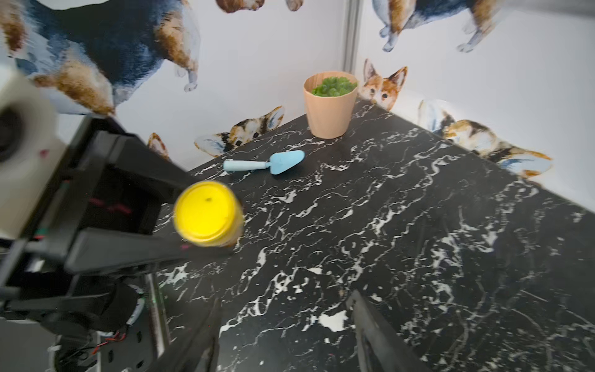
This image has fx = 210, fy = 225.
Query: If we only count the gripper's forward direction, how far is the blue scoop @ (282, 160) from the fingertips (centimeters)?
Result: 42.2 centimeters.
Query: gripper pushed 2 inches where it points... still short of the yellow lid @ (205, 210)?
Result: Nope.
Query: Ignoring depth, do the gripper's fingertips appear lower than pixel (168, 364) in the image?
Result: Nope.
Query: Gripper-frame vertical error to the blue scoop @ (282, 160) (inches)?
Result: 3.3 inches down.
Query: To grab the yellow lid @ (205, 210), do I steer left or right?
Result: Left.
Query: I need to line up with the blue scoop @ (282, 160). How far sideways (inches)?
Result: 0.8 inches left.
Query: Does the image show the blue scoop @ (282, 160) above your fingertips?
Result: Yep.
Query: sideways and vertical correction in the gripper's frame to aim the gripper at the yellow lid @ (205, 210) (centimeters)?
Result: 4.1 centimeters left; 3.4 centimeters up.
